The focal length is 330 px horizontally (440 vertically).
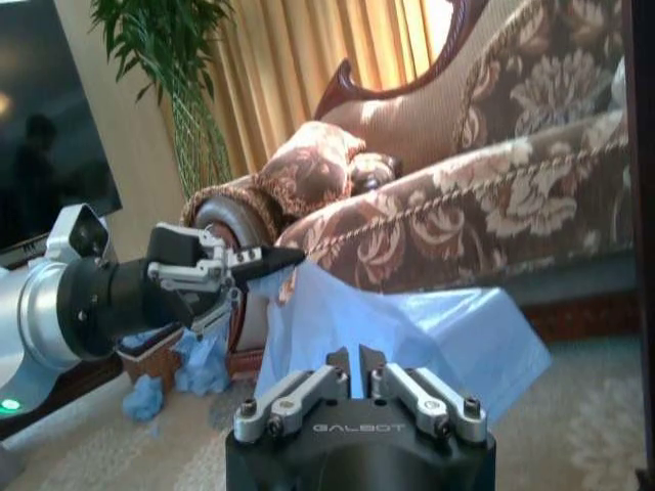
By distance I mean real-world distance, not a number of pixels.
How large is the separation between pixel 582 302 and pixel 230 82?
2621mm

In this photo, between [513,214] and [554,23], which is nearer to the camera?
[513,214]

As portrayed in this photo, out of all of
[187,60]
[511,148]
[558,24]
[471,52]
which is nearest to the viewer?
[511,148]

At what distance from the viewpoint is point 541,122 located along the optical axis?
46.71 inches

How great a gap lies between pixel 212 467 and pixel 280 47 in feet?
7.382

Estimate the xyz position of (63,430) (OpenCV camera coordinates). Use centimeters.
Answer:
(-124.0, 62.3, 153.2)

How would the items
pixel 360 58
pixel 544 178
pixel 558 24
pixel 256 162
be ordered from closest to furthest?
pixel 544 178 → pixel 558 24 → pixel 360 58 → pixel 256 162

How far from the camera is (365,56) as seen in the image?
236.3 centimetres

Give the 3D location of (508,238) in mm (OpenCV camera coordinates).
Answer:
(415, -22, 776)

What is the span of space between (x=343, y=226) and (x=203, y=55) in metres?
1.752

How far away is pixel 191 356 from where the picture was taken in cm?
138.5

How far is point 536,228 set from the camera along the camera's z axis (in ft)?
2.472

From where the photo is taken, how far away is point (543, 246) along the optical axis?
2.466 feet

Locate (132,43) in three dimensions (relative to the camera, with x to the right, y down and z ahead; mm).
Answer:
(-1181, -929, 1963)

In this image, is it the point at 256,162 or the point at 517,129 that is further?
the point at 256,162

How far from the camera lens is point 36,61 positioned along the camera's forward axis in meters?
2.193

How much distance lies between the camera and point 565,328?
0.847 m

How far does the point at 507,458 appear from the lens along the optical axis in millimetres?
744

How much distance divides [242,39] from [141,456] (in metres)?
2.252

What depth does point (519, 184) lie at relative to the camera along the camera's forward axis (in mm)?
765

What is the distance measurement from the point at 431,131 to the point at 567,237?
3.069 feet

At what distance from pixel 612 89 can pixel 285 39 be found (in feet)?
6.778

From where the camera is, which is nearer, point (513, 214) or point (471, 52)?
point (513, 214)
